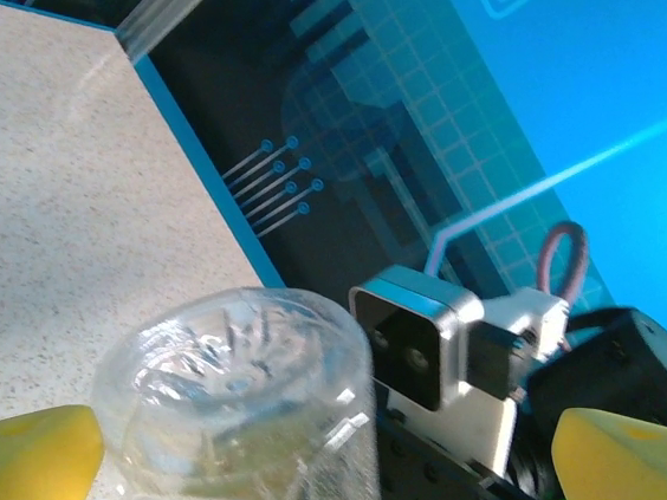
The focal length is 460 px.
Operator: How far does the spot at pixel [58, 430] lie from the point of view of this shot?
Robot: 78 mm.
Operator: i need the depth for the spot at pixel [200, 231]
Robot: 620 mm.
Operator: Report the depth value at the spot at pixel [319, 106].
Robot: 667 mm.
